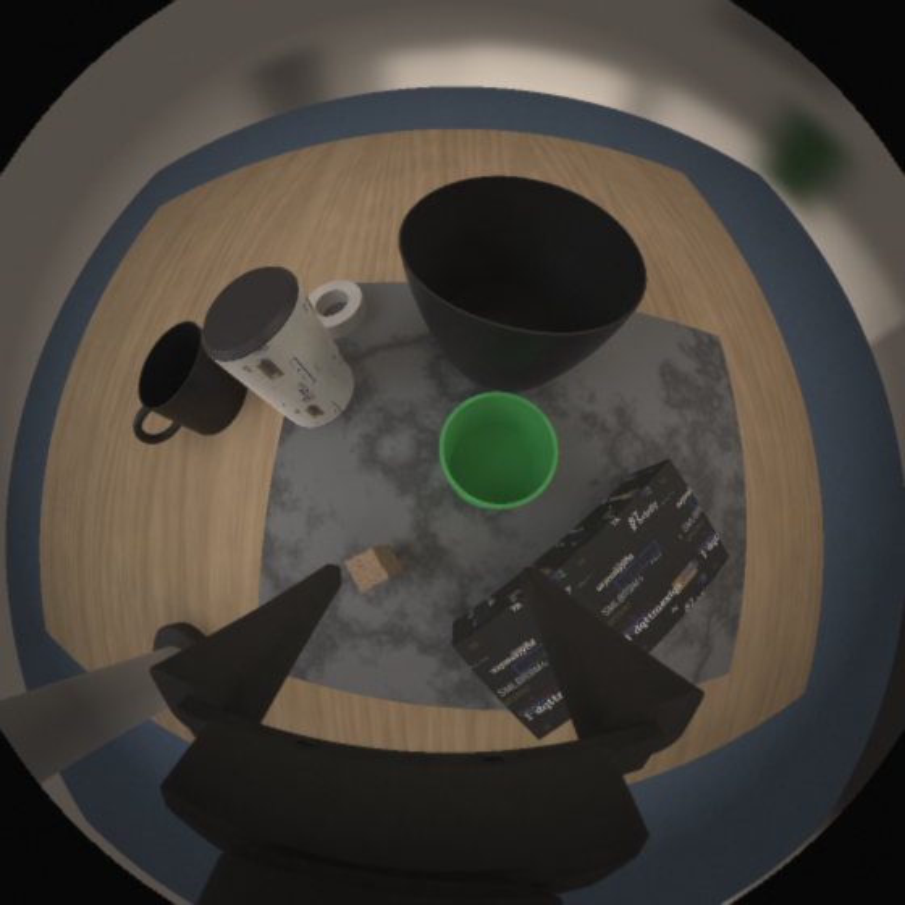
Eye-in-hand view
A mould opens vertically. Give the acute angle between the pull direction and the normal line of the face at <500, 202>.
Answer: 84°
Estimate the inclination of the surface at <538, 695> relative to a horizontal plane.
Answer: 0°
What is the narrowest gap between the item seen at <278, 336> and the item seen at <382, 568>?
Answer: 10.6 centimeters
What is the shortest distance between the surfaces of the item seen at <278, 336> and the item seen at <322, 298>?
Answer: 2.0 centimeters
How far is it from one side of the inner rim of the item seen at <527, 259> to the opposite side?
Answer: 15.0 centimeters
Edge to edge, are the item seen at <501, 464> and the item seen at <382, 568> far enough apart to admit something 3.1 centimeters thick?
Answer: yes
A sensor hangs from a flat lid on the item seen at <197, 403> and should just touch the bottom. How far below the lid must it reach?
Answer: 6.7 centimeters
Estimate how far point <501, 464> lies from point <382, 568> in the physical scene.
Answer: 11.2 centimeters
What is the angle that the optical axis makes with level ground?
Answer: 76°
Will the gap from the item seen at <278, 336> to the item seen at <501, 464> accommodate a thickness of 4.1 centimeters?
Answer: yes
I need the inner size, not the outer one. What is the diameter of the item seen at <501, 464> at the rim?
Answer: 6.6 centimeters
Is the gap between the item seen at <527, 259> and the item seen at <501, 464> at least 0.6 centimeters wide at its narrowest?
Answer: yes
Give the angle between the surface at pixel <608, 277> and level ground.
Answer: 82°
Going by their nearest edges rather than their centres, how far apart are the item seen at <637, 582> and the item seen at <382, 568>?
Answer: 5.3 centimeters
